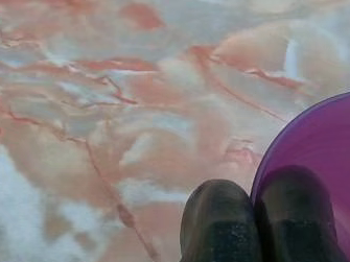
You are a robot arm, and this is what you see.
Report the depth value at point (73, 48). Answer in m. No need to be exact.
0.25 m
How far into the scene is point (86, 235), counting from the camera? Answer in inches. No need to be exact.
7 in
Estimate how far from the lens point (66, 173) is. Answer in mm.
203 mm
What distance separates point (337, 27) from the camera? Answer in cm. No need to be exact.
27 cm
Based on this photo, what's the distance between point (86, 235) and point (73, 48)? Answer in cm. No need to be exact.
11 cm
